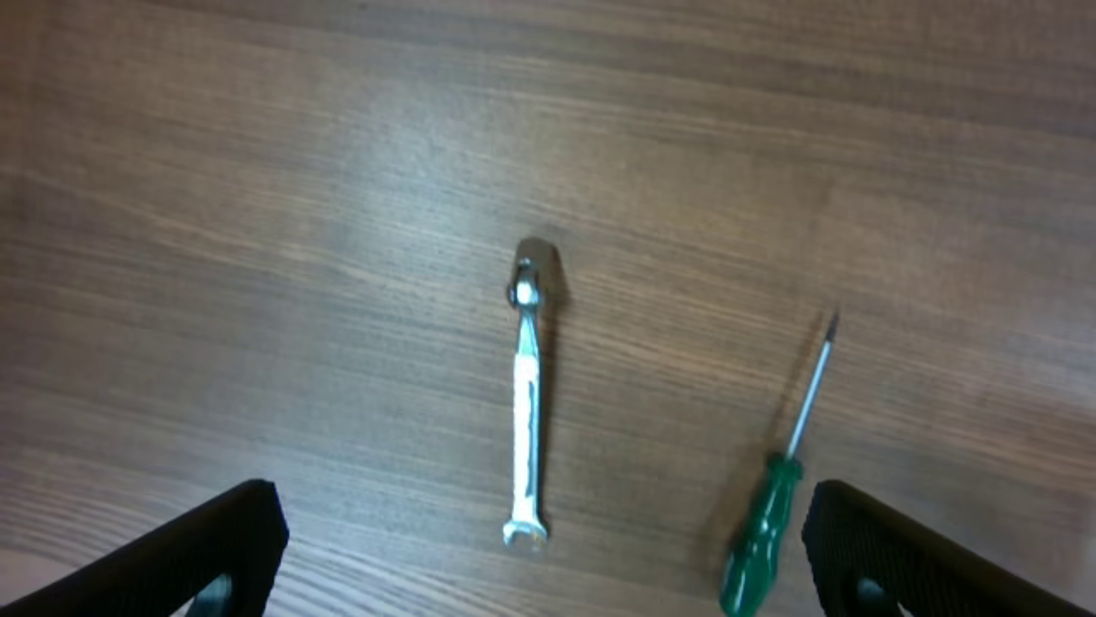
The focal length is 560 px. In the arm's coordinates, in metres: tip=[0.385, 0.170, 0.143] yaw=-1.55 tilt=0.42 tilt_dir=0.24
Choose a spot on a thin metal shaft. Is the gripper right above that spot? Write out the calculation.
Thin metal shaft: at (831, 333)
Spot straight below the gripper: (581, 370)
Offset right in the picture ~ 0.107 m
Offset up in the picture ~ 0.018 m
Picture right, in the arm's axes = (cos(yaw), sin(yaw)) = (cos(-1.55), sin(-1.55)) = (0.021, -1.000)
Picture up, in the arm's axes = (-sin(yaw), cos(yaw)) = (1.000, 0.021)
Move = offset right * picture right + offset up * picture up = 0.107 * (0.021, -1.000) + 0.018 * (1.000, 0.021) = (0.020, -0.107) m
New position = tip + move = (0.385, 0.170) + (0.020, -0.107) = (0.405, 0.063) m
Length of the move = sqrt(0.020**2 + (-0.107)**2) = 0.109 m
Lined up (within 0.02 m)? 0.109 >= 0.02, so no
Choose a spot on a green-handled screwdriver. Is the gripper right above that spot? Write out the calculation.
Green-handled screwdriver: at (750, 563)
Spot straight below the gripper: (581, 370)
Offset right in the picture ~ 0.072 m
Offset up in the picture ~ -0.078 m
Picture right, in the arm's axes = (cos(yaw), sin(yaw)) = (cos(-1.55), sin(-1.55)) = (0.021, -1.000)
Picture up, in the arm's axes = (-sin(yaw), cos(yaw)) = (1.000, 0.021)
Move = offset right * picture right + offset up * picture up = 0.072 * (0.021, -1.000) + (-0.078) * (1.000, 0.021) = (-0.076, -0.074) m
New position = tip + move = (0.385, 0.170) + (-0.076, -0.074) = (0.309, 0.096) m
Length of the move = sqrt((-0.076)**2 + (-0.074)**2) = 0.106 m
Lined up (within 0.02 m)? 0.106 >= 0.02, so no
